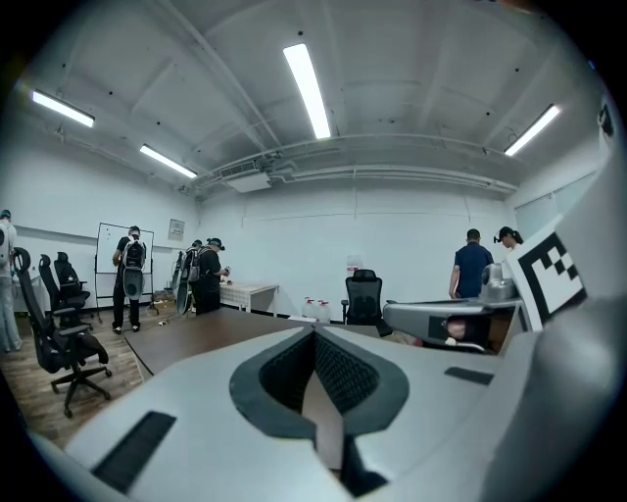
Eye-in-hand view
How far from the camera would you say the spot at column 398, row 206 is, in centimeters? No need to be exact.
Roughly 271 centimeters.
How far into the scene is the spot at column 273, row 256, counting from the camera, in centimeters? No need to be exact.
Somewhere near 334 centimeters.
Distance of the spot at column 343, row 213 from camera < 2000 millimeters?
No.
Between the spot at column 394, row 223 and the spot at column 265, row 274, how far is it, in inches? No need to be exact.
118 inches
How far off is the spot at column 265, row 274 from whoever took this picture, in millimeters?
Its depth is about 3359 millimeters.
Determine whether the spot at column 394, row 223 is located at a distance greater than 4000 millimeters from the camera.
No.
